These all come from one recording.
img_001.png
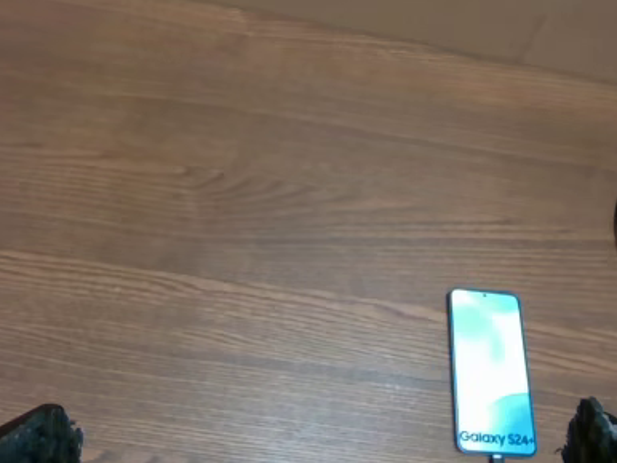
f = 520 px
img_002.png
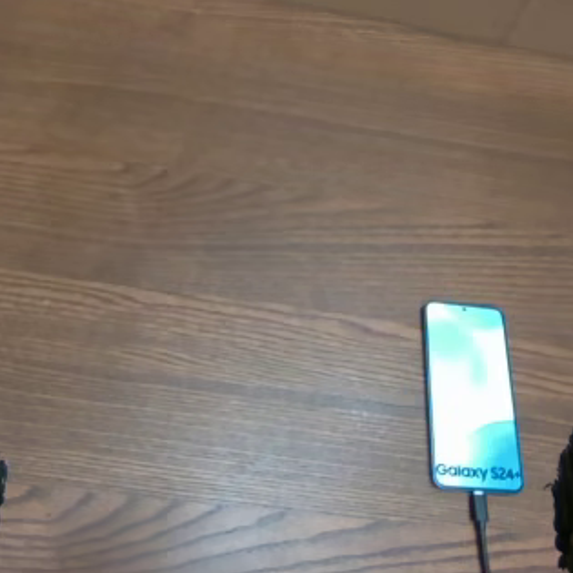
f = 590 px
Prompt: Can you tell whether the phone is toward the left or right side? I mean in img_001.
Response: right

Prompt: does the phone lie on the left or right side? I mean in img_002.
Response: right

